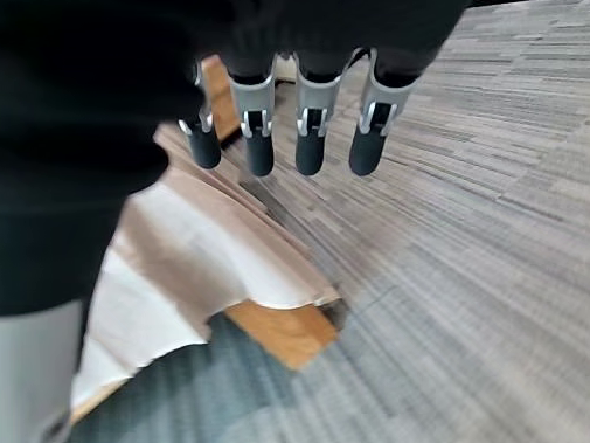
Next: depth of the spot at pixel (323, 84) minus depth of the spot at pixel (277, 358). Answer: roughly -644 mm
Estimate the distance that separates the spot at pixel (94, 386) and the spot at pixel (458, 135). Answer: roughly 998 mm
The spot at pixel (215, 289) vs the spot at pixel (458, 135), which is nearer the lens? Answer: the spot at pixel (215, 289)
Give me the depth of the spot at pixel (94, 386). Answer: roughly 556 mm
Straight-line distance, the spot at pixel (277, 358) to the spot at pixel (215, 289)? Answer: roughly 289 mm
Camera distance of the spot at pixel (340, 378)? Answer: roughly 688 mm
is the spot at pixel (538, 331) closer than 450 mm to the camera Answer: no
